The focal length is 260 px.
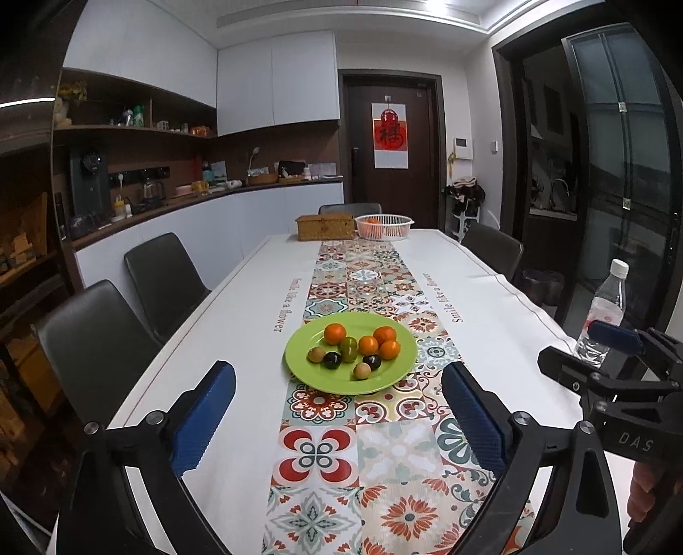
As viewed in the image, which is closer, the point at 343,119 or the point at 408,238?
the point at 408,238

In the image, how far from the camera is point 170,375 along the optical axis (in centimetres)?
38.8

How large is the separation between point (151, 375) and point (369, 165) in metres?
2.40

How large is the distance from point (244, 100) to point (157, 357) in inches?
80.51

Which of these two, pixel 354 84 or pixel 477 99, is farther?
pixel 354 84

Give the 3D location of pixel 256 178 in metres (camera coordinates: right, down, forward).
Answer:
(-0.671, -0.919, 1.952)

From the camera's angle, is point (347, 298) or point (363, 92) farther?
point (363, 92)

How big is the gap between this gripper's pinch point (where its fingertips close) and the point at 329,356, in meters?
0.28

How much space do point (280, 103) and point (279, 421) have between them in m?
2.11

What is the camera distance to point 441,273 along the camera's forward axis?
742 mm

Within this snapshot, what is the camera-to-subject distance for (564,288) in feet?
3.76

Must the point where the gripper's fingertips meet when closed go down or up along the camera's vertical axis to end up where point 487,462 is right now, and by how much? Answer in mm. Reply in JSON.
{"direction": "down", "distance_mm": 24}

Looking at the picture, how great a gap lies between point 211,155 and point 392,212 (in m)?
1.83

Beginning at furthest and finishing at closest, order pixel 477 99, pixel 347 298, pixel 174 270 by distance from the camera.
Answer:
pixel 477 99
pixel 174 270
pixel 347 298

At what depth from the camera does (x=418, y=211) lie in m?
2.44

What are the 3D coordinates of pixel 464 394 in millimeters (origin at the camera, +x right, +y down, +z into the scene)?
(50, 42, 91)

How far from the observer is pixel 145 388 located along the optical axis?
34.7 cm

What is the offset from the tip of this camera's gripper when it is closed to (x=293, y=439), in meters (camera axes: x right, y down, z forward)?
(-0.056, 0.152, 0.157)

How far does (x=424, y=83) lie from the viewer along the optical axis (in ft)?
5.93

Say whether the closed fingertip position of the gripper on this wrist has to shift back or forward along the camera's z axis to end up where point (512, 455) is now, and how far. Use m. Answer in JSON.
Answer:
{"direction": "back", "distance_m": 0.077}

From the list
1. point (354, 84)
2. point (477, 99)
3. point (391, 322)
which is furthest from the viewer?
point (354, 84)

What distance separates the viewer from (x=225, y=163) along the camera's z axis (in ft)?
6.69

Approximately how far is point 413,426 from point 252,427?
0.691 feet

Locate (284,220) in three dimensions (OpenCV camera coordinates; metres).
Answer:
(-0.435, -0.554, 2.028)

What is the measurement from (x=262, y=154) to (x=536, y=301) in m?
2.71

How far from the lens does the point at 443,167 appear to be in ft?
6.87

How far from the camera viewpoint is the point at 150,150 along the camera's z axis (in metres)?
1.27
